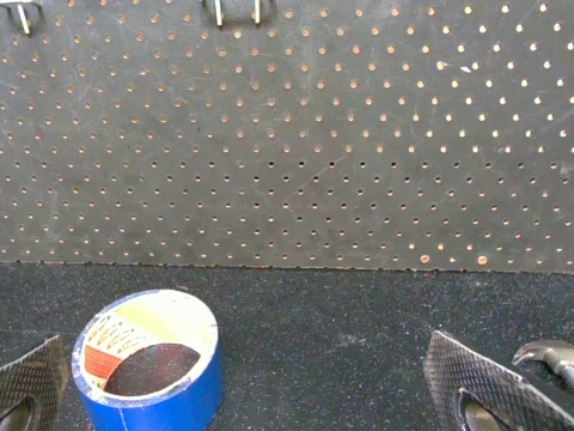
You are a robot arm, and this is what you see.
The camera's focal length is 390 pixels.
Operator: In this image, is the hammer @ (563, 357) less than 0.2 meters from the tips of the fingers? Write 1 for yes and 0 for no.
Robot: 0
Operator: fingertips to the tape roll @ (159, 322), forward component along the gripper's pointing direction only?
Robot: Still 5.7 inches.
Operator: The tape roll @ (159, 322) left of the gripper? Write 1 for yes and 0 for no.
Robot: 1
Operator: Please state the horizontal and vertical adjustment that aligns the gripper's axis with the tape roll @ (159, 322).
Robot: It's 2.7 inches left and 5.2 inches down.
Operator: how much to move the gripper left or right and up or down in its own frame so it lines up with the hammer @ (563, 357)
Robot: Go 8.3 inches right and 5.1 inches down.
